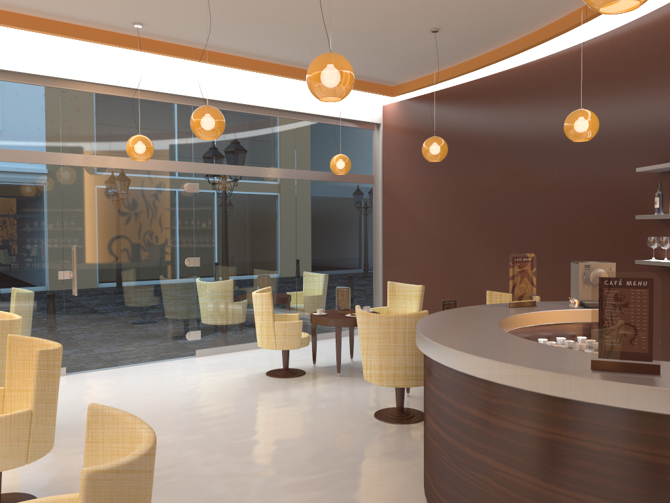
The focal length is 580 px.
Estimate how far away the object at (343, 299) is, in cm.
722.3
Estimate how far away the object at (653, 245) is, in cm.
545.4
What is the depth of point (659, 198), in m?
5.325
